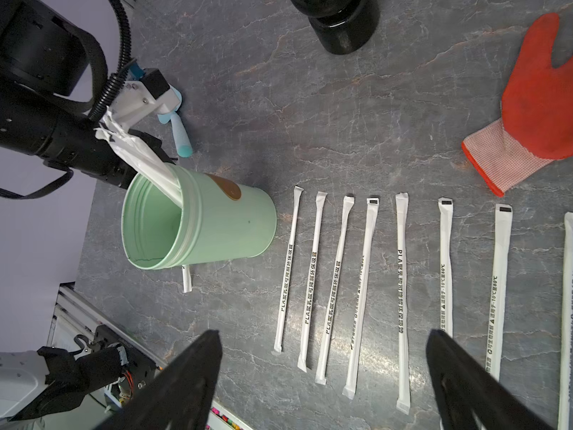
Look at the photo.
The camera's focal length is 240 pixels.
Input: Which direction and how far sideways to align the fingertips with the red glove (m)? Round it.
Output: 0.24 to the right
Input: What is the projected distance from the fingertips to the red glove along the approach direction (m)? Round it. Just the number.
Output: 0.19
Input: State the up/down offset of the red glove from the gripper's pointing line in the gripper's own frame. Answer in m. Round it.
Output: 0.07 up
